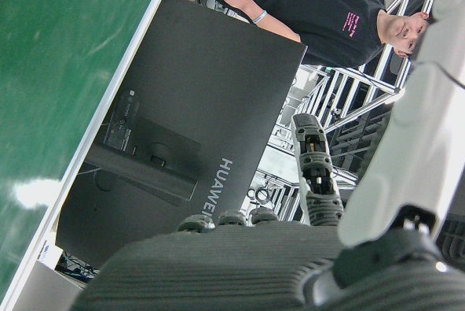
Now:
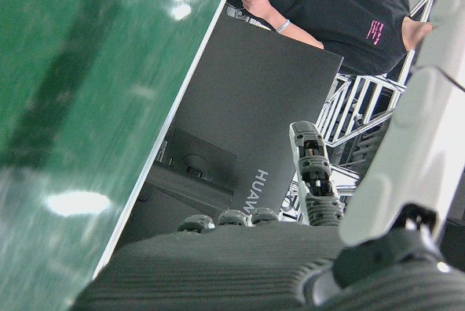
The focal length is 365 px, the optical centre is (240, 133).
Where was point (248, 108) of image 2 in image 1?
[213, 96]
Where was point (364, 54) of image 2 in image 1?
[341, 47]
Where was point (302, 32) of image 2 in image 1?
[279, 24]
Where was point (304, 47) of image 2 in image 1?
[269, 35]
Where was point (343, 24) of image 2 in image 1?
[319, 16]
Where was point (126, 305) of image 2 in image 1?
on the gripper
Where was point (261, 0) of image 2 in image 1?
out of view
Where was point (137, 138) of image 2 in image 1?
[64, 118]
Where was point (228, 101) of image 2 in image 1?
[193, 89]
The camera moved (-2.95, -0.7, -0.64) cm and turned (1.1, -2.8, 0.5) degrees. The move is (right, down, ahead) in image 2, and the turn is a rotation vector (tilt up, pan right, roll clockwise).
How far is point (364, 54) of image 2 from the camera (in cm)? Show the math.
In image 1: (341, 47)
Lens distortion: small
With the camera's turn undone = (341, 47) rotated by (-1.1, 2.8, -0.5) degrees = (359, 52)
Parallax in x = 359 - 364 = -5 px, too small to triangulate
Depth by eye: about 164.9 cm
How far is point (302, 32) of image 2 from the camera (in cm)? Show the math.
In image 1: (279, 24)
Lens distortion: small
With the camera's turn undone = (279, 24) rotated by (-1.1, 2.8, -0.5) degrees = (296, 31)
Parallax in x = 296 - 302 = -6 px, too small to triangulate
Depth by eye: about 164.5 cm
